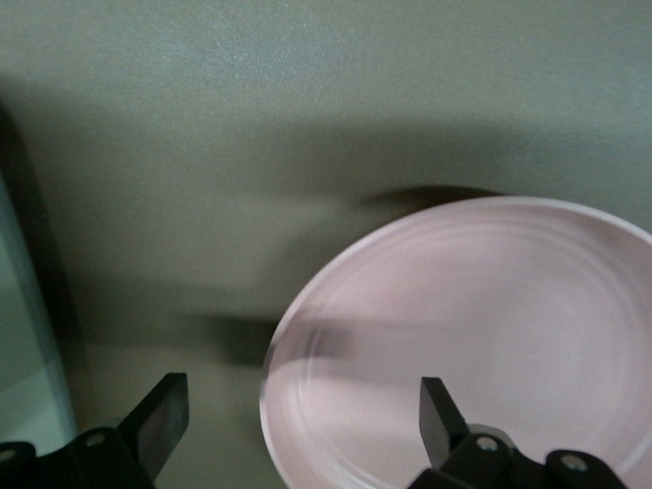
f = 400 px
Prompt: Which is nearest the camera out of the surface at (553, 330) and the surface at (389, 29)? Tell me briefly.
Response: The surface at (389, 29) is closer to the camera.

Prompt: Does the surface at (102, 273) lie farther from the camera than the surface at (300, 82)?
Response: yes

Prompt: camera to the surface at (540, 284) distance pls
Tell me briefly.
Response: Looks like 177 millimetres.

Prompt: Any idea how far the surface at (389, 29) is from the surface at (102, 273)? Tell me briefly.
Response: The distance is about 165 millimetres.

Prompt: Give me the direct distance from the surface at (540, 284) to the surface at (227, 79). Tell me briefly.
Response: 160 millimetres

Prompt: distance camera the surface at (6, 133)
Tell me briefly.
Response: It's 166 millimetres away.

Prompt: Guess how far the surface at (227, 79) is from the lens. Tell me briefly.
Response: 156 millimetres.

